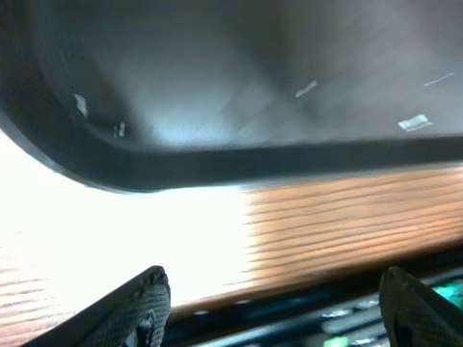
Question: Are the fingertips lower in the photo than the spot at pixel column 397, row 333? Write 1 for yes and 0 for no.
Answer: 0.

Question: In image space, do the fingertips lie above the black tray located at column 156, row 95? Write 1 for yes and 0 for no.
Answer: 0.

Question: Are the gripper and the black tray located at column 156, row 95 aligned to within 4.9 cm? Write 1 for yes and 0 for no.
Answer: 0

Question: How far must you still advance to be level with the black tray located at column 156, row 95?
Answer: 5.5 cm.

